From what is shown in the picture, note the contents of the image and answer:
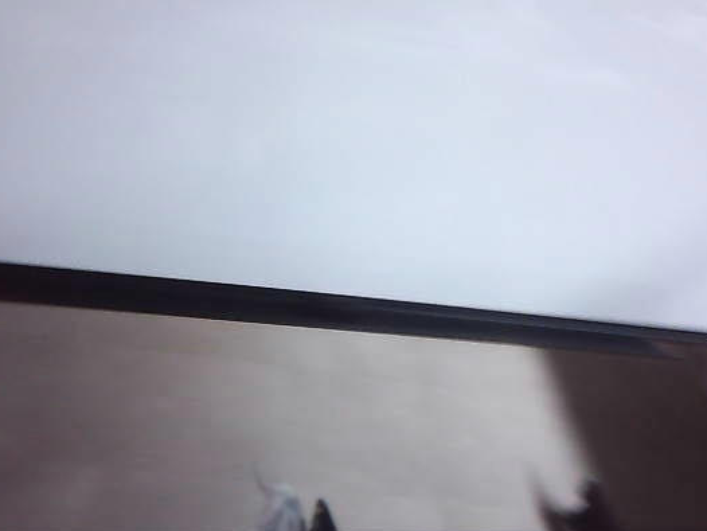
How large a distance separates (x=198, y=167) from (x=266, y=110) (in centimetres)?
6.1

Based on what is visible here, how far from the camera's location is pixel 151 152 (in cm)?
39.9

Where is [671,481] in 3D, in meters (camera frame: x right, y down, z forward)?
(0.552, 0.376, 1.050)

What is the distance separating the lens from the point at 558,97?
41.2cm

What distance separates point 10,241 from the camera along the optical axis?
16.66 inches

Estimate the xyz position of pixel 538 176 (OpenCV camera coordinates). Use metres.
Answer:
(0.134, -0.064, 0.444)

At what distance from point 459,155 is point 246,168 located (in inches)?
5.76

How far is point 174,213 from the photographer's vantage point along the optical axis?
0.42 meters

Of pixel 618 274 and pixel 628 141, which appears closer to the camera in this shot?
pixel 628 141

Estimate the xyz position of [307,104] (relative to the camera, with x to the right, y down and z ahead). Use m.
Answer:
(-0.029, -0.103, 0.392)

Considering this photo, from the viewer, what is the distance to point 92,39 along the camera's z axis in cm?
35.9

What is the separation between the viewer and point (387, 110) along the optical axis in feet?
1.31

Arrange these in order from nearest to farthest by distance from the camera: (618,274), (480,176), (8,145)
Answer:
(8,145), (480,176), (618,274)

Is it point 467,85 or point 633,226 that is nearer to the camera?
point 467,85

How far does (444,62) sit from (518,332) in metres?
0.23

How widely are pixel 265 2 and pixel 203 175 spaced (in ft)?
0.39

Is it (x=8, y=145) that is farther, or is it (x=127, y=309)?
(x=127, y=309)

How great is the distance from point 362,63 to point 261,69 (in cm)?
6.2

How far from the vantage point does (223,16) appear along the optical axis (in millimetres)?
359

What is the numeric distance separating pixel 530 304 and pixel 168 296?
0.29 m

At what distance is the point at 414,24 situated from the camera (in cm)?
37.3

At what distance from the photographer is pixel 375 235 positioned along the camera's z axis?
0.45m

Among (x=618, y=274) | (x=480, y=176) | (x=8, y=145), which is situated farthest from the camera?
(x=618, y=274)
